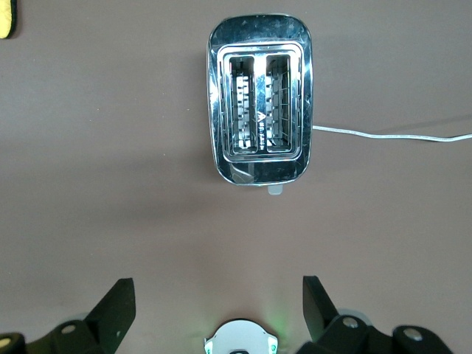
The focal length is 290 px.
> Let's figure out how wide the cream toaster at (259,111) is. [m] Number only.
0.155
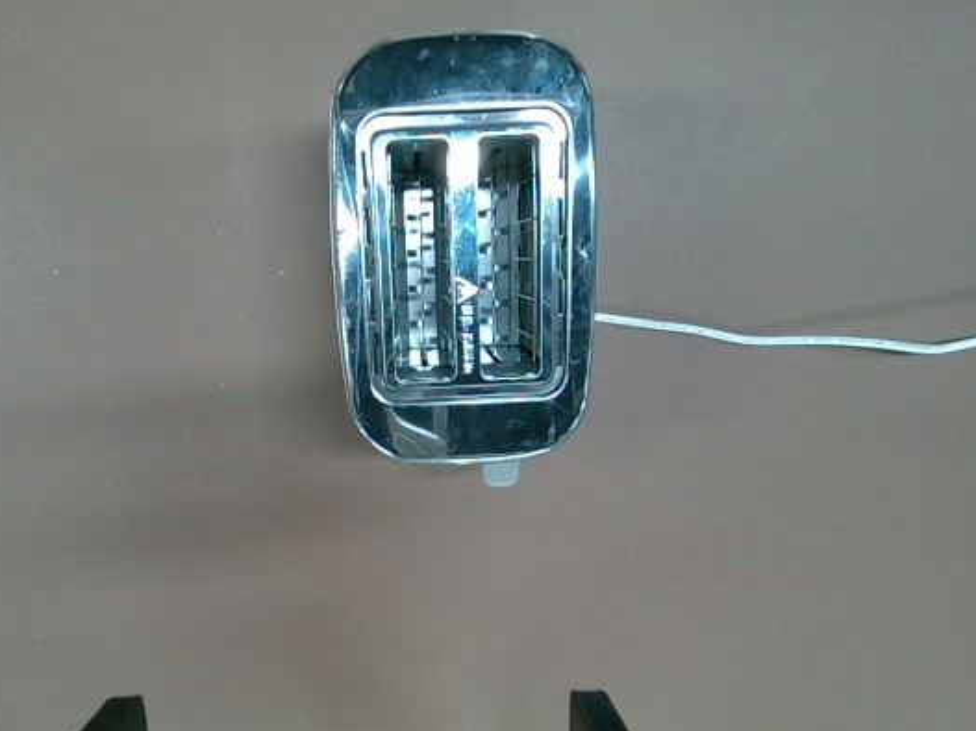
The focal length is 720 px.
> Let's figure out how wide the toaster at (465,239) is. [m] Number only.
0.153
